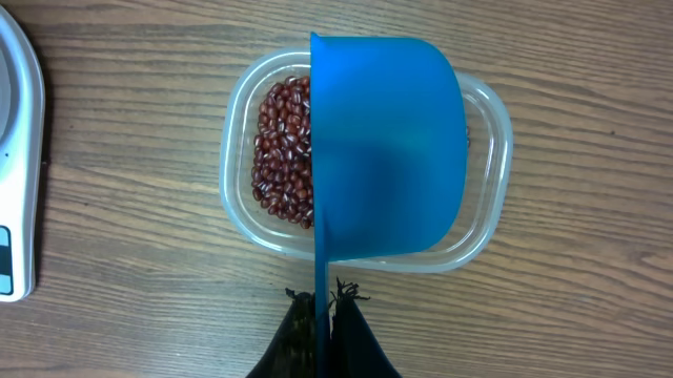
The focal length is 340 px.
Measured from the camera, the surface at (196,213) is 26.1 cm away.
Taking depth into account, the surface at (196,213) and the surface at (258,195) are 7.5 cm apart.
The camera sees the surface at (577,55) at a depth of 25.4 cm.
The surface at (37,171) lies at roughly 24.1 cm from the camera.
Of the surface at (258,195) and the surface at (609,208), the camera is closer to the surface at (258,195).
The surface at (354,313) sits 7.8 cm from the camera.
